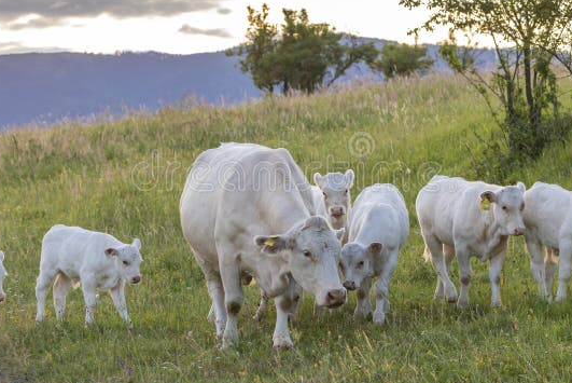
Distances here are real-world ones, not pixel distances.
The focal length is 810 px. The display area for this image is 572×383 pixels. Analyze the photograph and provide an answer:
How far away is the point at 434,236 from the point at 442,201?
545 mm

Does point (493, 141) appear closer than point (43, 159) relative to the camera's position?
Yes

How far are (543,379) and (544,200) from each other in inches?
152

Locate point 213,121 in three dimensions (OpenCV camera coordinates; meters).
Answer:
(-2.48, -2.41, 27.72)

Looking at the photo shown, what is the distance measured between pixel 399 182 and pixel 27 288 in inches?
333

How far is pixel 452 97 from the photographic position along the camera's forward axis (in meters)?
25.9

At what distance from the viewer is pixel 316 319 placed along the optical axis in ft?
34.1

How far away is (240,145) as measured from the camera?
39.5 feet

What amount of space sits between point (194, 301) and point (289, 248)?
13.0 ft

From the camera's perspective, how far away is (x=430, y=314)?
10110mm

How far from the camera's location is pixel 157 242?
661 inches

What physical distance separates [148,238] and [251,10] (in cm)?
4201

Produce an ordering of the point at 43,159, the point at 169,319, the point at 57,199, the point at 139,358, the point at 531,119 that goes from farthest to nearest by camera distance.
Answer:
the point at 43,159 → the point at 57,199 → the point at 531,119 → the point at 169,319 → the point at 139,358

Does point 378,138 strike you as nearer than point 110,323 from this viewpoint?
No

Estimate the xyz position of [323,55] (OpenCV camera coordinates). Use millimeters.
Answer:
(2648, -9527, 56436)

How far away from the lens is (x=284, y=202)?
9551 mm

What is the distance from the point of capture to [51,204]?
835 inches

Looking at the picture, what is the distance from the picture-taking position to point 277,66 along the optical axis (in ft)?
181

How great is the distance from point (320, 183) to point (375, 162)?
25.4 ft

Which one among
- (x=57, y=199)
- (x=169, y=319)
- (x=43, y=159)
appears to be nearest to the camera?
(x=169, y=319)

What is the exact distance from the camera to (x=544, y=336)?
8333mm

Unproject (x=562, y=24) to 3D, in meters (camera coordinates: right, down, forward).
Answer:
(5.21, -3.14, 15.05)

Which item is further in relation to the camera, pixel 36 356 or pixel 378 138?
pixel 378 138
